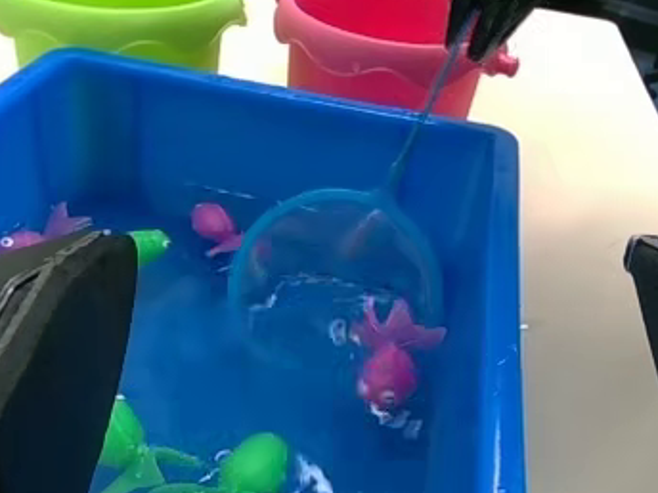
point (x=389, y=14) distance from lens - 0.41 metres
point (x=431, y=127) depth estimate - 0.27 metres
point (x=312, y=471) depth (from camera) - 0.23 metres
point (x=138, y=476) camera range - 0.21 metres
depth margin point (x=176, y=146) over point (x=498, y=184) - 0.06 metres
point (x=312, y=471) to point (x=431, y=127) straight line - 0.13 metres
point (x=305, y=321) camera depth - 0.28 metres
